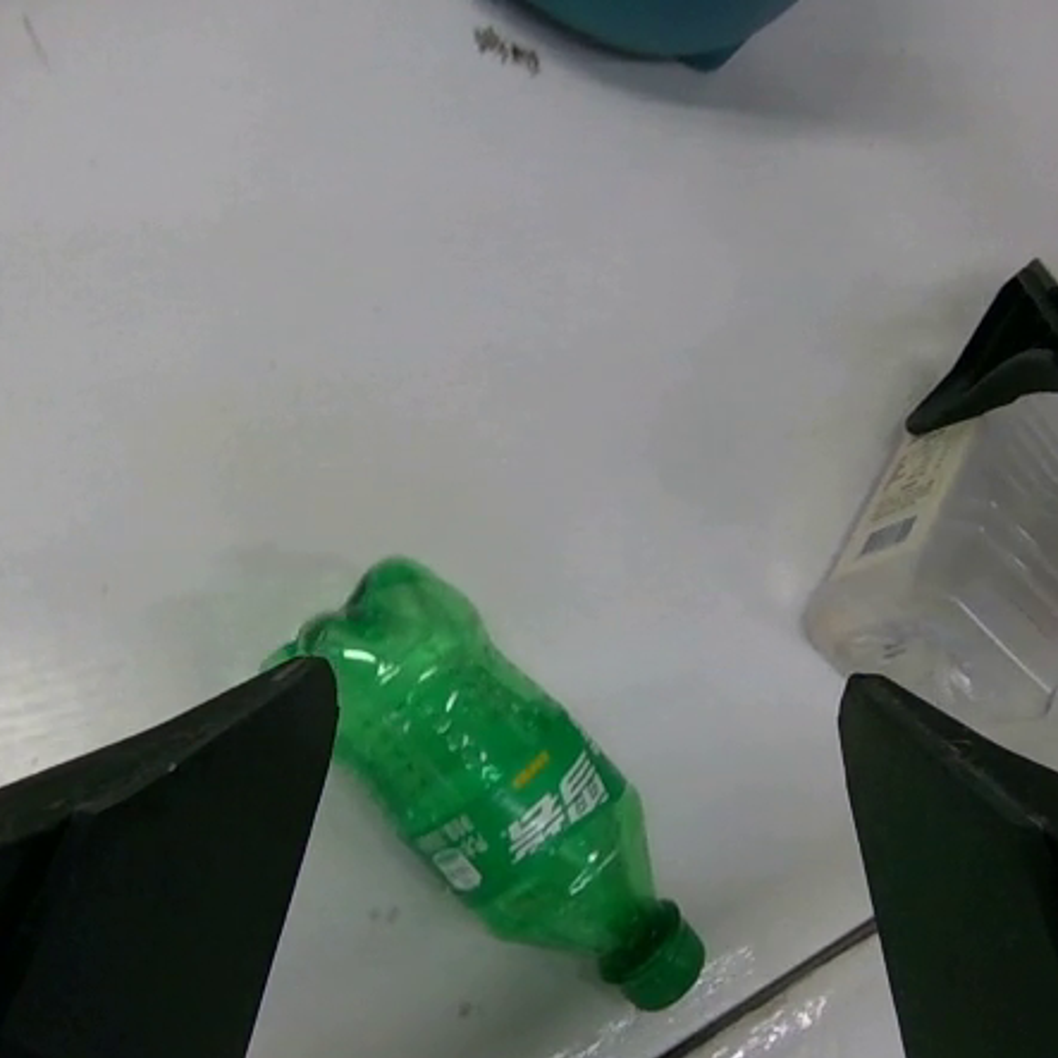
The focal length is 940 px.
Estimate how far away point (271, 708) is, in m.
0.125
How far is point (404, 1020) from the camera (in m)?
0.280
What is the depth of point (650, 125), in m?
0.415
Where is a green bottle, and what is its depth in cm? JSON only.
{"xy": [474, 763], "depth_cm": 25.3}
